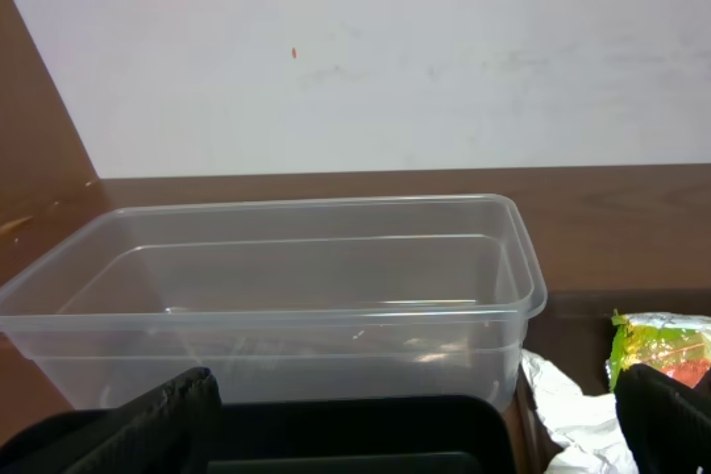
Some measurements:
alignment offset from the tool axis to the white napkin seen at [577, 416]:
right by 3.8 inches, down by 5.2 inches
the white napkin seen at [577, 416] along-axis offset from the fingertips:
4.3 inches
